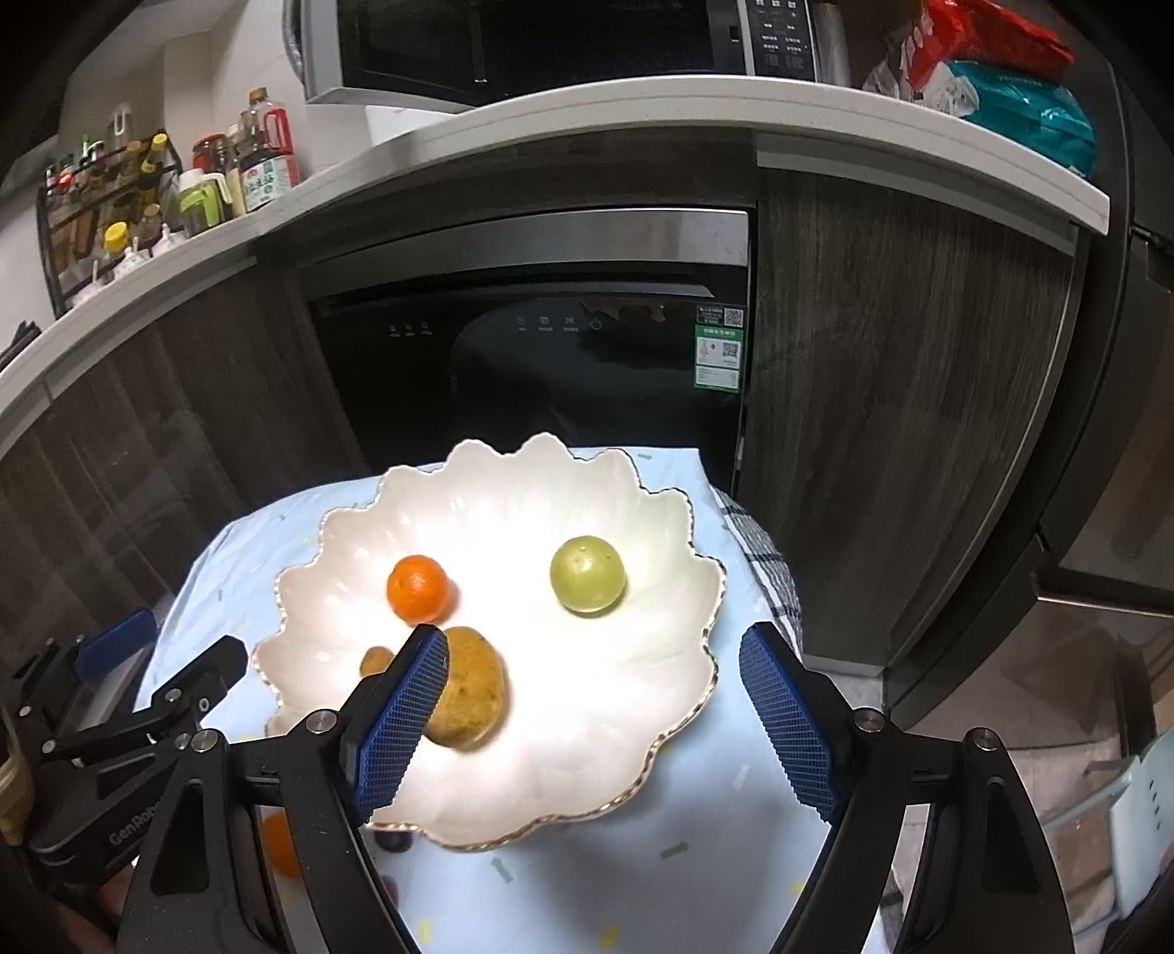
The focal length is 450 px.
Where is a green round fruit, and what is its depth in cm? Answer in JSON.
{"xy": [588, 584], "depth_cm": 26.9}
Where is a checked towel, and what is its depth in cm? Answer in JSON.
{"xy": [771, 580], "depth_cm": 30.2}
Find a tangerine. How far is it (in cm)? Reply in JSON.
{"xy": [419, 588], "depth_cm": 27.7}
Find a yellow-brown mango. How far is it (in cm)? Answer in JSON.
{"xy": [470, 694], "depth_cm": 22.1}
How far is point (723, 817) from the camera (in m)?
0.185
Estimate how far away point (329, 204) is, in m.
0.388
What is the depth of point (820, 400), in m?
0.384
